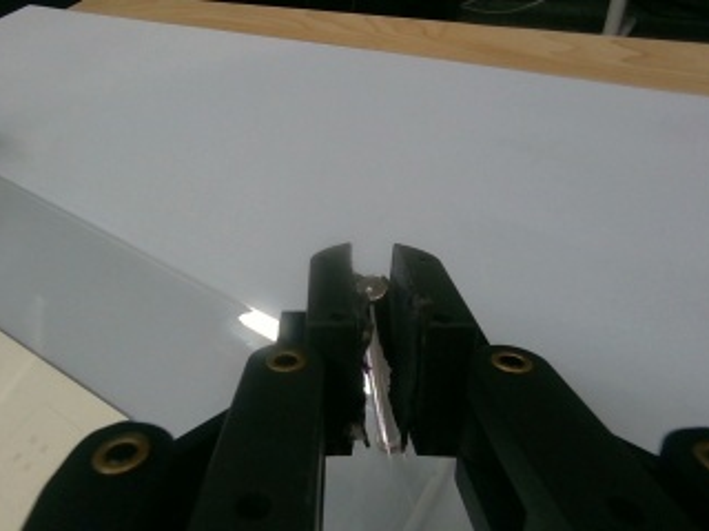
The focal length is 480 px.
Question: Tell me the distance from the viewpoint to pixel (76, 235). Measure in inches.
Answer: 8.5 in

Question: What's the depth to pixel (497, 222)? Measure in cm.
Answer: 18.7 cm

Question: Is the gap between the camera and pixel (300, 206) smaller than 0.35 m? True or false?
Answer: true

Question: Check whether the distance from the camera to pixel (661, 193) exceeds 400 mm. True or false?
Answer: false

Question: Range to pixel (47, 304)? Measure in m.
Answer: 0.190 m

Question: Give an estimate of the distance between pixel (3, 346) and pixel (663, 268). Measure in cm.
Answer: 24.0 cm

